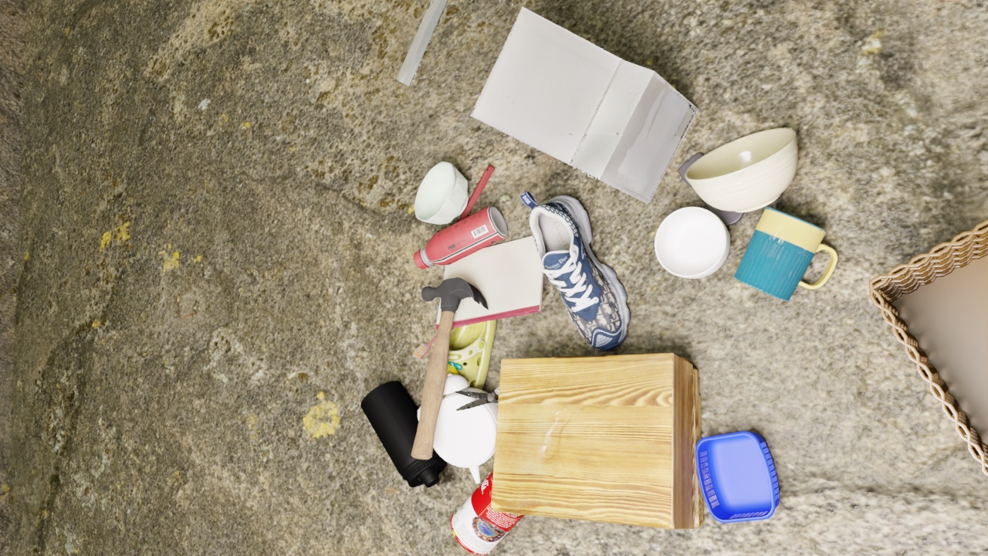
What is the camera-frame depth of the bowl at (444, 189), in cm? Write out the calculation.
Edges: (441, 161), (441, 225)
Real size parallel to the image plane ≈ 11.5 cm
Size in pixels = 225 - 161 = 64 px
Focal length ≈ 710 px
Distance = focal length × real size / size in pixels = 710 × 11.5 / 64 = 127.6 cm
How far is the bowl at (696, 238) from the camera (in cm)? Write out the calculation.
Edges: (654, 243), (730, 243)
Real size parallel to the image plane ≈ 11.1 cm
Size in pixels = 730 - 654 = 76 px
Distance = focal length × real size / size in pixels = 710 × 11.1 / 76 = 103.7 cm
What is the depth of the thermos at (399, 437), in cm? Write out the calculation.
Edges: (377, 386), (433, 485)
Real size parallel to the image plane ≈ 20.5 cm
Size in pixels = √((433 - 377)² + (485 - 386)²) = 114 px
Distance = focal length × real size / size in pixels = 710 × 20.5 / 114 = 127.7 cm
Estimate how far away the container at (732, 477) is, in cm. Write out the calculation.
Edges: (737, 431), (737, 522)
Real size parallel to the image plane ≈ 12.4 cm
Size in pixels = 522 - 431 = 91 px
Distance = focal length × real size / size in pixels = 710 × 12.4 / 91 = 96.7 cm
